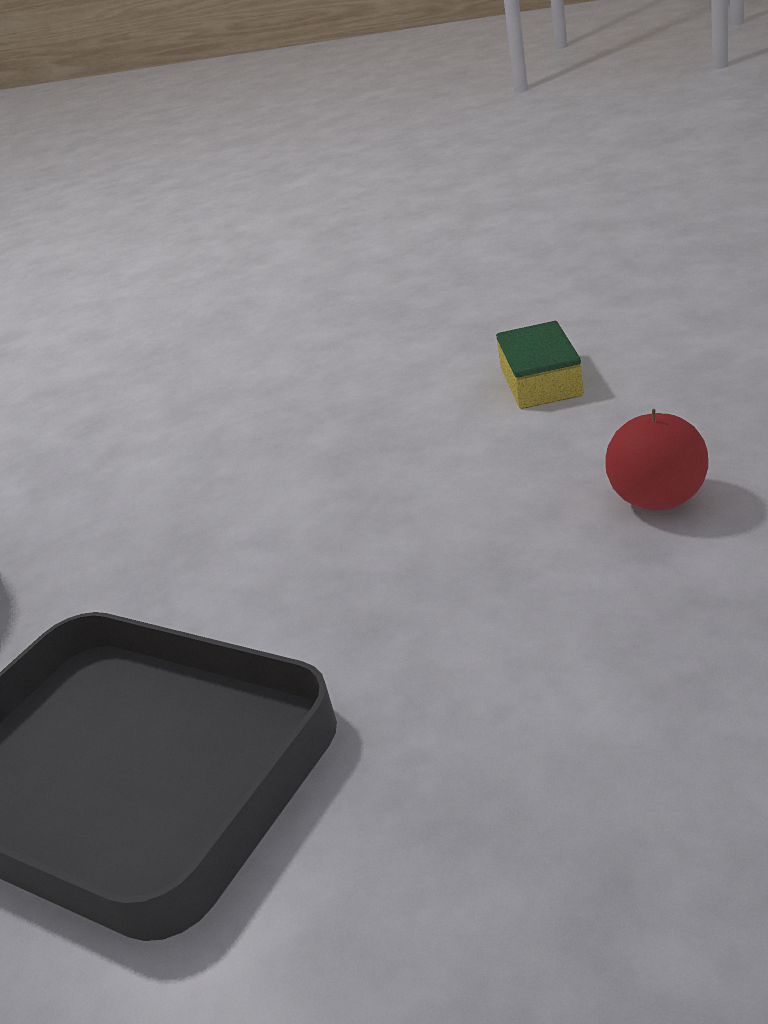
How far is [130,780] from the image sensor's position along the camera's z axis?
646 mm

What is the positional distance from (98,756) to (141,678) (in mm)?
73

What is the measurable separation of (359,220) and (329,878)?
1168 mm

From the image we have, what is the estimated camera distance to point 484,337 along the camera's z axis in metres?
1.11

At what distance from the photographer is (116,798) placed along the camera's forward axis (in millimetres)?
635

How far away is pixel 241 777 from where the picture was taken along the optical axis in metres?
0.63

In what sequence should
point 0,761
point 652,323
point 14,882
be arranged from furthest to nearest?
point 652,323
point 0,761
point 14,882

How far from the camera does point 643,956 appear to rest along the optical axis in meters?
0.49

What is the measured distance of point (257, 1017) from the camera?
499 millimetres

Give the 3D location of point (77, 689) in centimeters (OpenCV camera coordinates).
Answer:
(-21.9, 12.7, 73.1)

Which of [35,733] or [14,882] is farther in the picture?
[35,733]

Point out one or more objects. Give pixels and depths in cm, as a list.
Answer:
- sponge (540, 364): 93.9 cm

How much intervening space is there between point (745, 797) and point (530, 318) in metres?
0.68

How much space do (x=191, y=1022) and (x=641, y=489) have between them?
46.2cm

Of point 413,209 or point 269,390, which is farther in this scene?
point 413,209

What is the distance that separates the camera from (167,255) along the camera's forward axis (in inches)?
61.96

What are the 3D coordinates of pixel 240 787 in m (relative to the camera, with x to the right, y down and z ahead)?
(-0.087, 0.168, 0.623)

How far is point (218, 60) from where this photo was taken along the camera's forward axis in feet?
10.42
